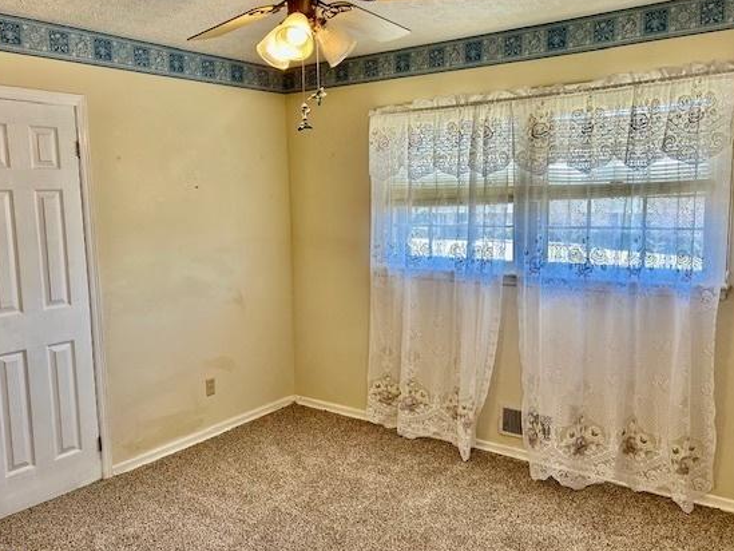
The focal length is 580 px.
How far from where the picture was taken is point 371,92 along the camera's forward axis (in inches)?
142

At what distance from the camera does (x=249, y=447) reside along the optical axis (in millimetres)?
3521

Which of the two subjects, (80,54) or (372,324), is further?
(372,324)

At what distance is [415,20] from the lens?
2.88 meters

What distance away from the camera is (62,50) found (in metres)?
2.79

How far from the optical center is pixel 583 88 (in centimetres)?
286

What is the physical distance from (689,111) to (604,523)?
1.90 meters

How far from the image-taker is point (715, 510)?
2793 millimetres

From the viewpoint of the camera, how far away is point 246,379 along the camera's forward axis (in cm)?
392

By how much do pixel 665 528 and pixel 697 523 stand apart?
0.17 meters

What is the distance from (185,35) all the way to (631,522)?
129 inches

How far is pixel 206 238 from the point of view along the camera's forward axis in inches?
141

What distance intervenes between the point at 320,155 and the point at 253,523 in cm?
233

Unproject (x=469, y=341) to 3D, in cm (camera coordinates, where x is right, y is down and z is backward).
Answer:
(59, 38, -334)

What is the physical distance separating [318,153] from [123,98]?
1.31 meters

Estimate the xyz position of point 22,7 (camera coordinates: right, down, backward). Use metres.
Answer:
(-1.53, -1.19, -2.48)

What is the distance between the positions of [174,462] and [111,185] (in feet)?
5.28

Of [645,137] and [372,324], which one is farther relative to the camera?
[372,324]

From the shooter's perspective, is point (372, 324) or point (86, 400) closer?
point (86, 400)

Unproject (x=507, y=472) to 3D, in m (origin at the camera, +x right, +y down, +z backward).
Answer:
(0.76, 1.08, -3.20)

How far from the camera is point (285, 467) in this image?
326 centimetres
